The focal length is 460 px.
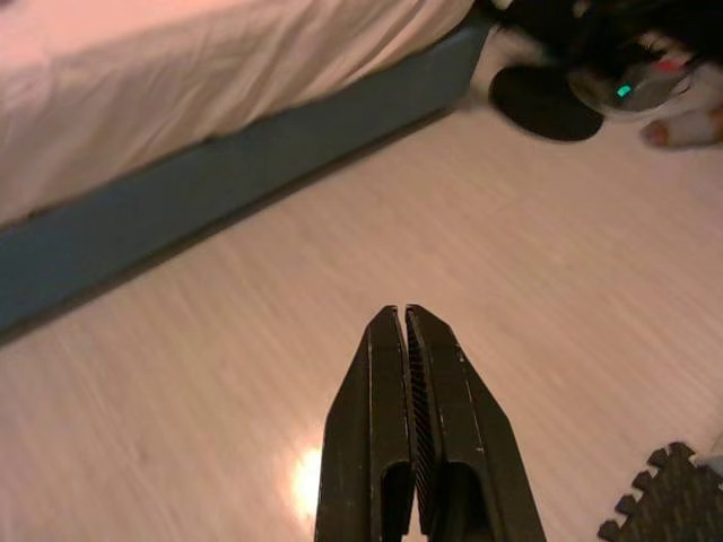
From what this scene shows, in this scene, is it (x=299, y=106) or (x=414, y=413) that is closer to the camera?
(x=414, y=413)

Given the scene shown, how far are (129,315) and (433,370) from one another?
902mm

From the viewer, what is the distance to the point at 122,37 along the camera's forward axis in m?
0.601

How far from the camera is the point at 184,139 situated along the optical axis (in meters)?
0.711

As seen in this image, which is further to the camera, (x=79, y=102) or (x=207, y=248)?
(x=207, y=248)

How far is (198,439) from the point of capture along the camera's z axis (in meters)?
0.751

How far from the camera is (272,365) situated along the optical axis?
0.830 m

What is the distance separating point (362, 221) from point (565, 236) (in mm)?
475

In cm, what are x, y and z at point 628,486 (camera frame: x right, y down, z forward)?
(44.7, 37.5, 77.6)

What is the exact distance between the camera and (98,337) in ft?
2.742

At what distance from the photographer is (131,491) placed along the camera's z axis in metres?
0.703

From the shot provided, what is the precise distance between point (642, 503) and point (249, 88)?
0.921 metres

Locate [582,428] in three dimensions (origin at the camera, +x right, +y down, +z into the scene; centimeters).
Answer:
(39.3, 29.5, 82.5)

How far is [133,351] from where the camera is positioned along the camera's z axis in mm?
826

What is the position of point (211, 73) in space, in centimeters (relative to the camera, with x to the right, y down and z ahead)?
(-22.1, -27.7, 66.5)

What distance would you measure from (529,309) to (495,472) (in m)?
0.936

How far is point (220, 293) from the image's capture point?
0.898 metres

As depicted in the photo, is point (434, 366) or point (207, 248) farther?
point (207, 248)

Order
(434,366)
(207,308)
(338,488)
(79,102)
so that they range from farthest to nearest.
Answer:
(207,308) → (79,102) → (434,366) → (338,488)

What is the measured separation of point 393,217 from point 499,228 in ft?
0.815

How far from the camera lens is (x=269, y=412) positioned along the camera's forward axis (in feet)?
2.566

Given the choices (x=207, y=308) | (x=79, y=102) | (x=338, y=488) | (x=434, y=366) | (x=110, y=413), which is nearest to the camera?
(x=338, y=488)

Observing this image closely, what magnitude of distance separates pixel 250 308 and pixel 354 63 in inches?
19.39
